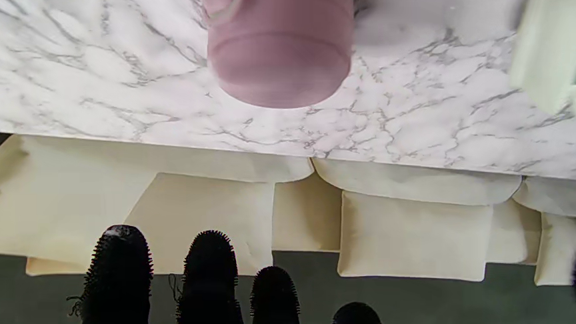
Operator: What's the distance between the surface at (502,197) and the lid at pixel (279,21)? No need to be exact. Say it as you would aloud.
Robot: Twenty-eight inches.
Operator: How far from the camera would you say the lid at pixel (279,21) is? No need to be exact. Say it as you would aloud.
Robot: Five inches.
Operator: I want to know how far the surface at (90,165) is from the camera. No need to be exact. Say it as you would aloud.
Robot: Nineteen inches.
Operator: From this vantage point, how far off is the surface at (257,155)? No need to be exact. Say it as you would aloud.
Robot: Twenty-three inches.
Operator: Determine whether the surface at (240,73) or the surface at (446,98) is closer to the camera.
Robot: The surface at (240,73).
